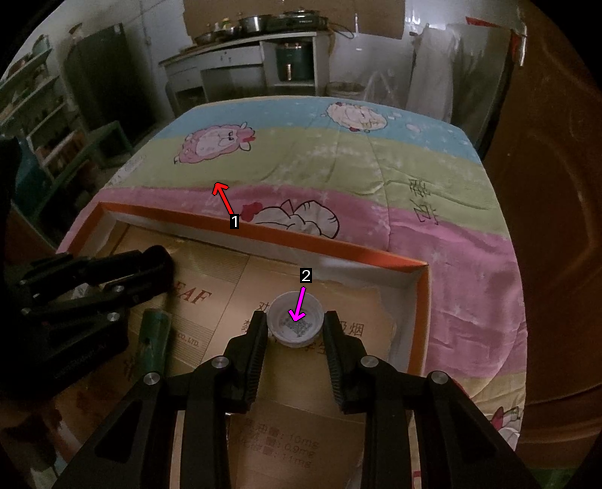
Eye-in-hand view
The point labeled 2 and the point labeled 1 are 6.3 inches apart.
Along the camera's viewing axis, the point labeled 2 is 4.9 inches out.
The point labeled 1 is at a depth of 8.4 inches.
